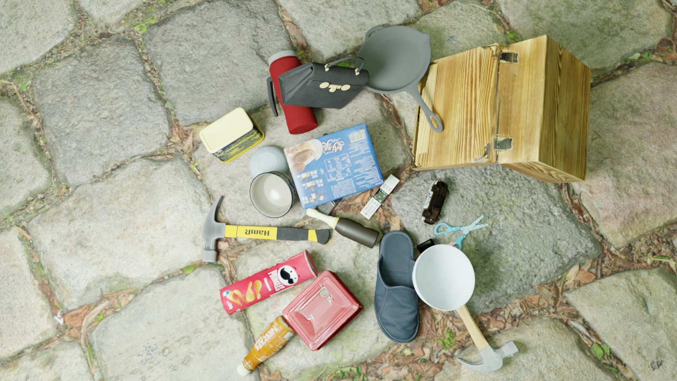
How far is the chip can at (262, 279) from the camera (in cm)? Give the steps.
Edge pixels: (222, 303), (313, 262)
Real size parallel to the image plane ≈ 24.2 cm
Apparent size = √((313 − 222)² + (303 − 262)²) = 100 px
Focal length ≈ 490 px
Depth = focal length × real size / apparent size = 490 × 24.2 / 100 = 118.6 cm
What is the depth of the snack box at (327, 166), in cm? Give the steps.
Edge pixels: (293, 179), (375, 153)
Real size parallel to the image plane ≈ 20.7 cm
Apparent size = √((375 − 293)² + (179 − 153)²) = 86 px
Depth = focal length × real size / apparent size = 490 × 20.7 / 86 = 117.9 cm
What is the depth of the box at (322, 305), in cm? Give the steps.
Edge pixels: (296, 332), (347, 287)
Real size parallel to the image plane ≈ 16.2 cm
Apparent size = √((347 − 296)² + (332 − 287)²) = 68 px
Depth = focal length × real size / apparent size = 490 × 16.2 / 68 = 116.7 cm
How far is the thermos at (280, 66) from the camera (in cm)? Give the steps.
Edge pixels: (278, 52), (300, 133)
Real size parallel to the image plane ≈ 21.5 cm
Apparent size = √((300 − 278)² + (133 − 52)²) = 84 px
Depth = focal length × real size / apparent size = 490 × 21.5 / 84 = 125.4 cm
